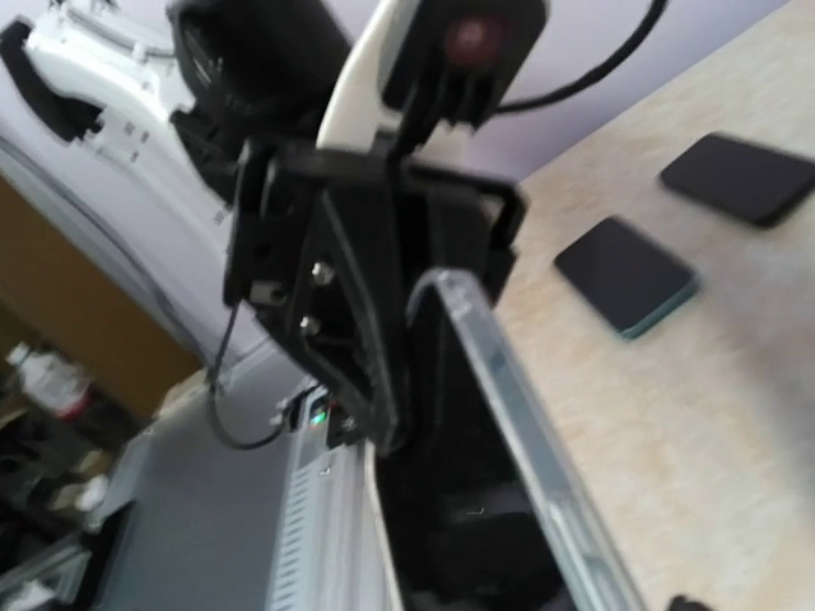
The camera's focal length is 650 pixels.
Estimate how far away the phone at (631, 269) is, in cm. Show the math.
Physical span ≈ 7.1 cm
Endpoints: (591, 306), (658, 245)
Apparent span = √((658 − 591)² + (306 − 245)²) = 91 px
Distance from the camera = focal length × physical span ÷ apparent span = 650 × 7.1 ÷ 91 = 50.7 cm
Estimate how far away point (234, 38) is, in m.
0.238
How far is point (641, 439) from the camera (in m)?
0.374
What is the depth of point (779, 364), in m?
0.341
